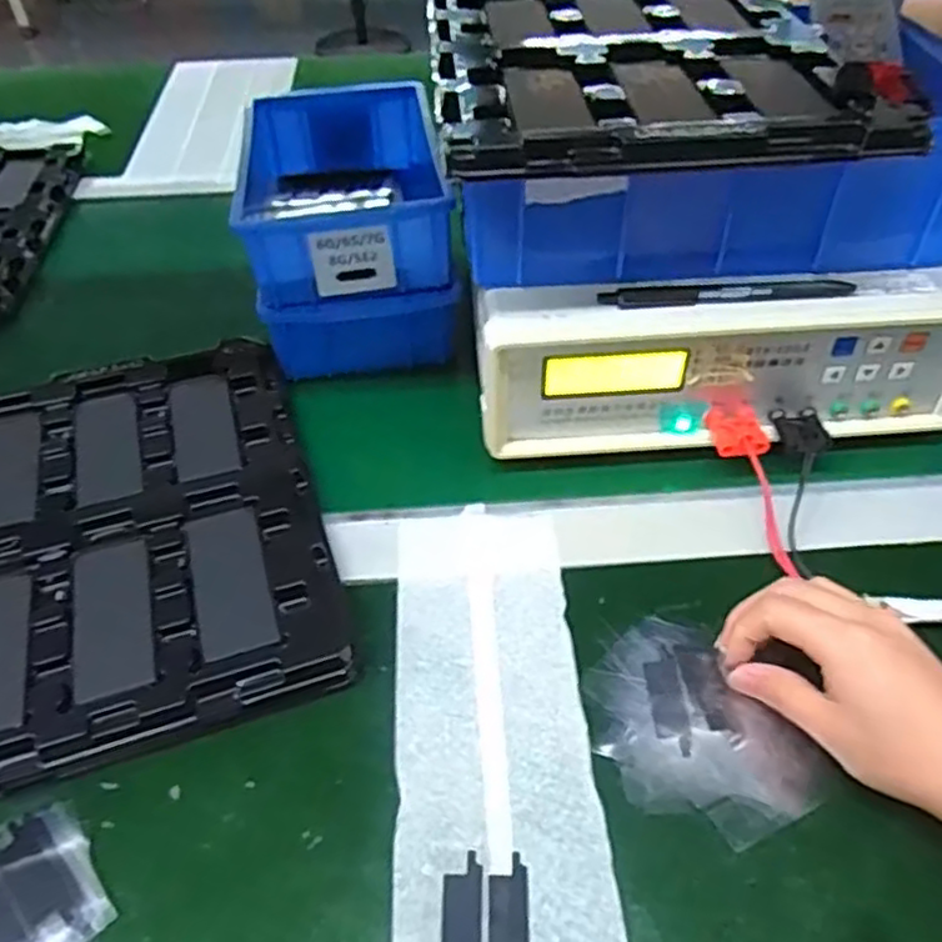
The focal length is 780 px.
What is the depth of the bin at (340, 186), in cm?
54.8
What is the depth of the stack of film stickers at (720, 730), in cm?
36.6
